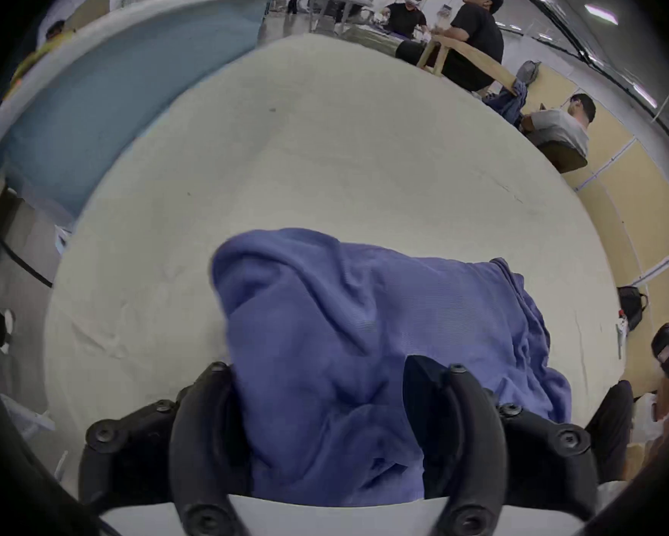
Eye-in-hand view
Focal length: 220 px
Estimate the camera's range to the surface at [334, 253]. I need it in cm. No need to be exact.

12 cm.

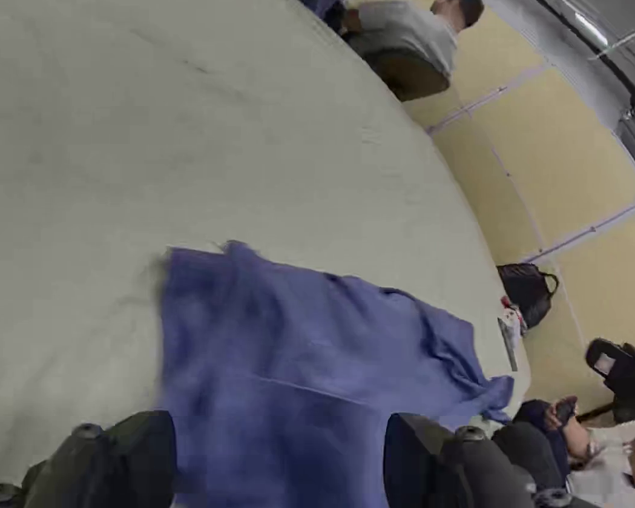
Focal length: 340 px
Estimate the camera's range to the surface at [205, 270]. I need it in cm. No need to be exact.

16 cm.

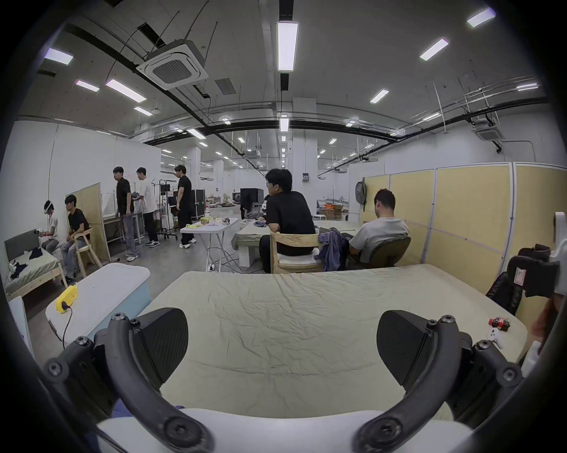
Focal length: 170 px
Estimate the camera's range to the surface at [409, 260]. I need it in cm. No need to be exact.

171 cm.

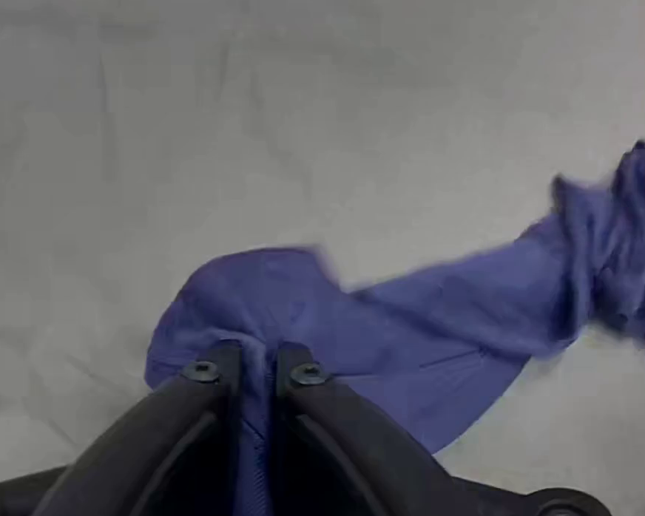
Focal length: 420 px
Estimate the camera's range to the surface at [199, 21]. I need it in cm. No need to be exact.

23 cm.

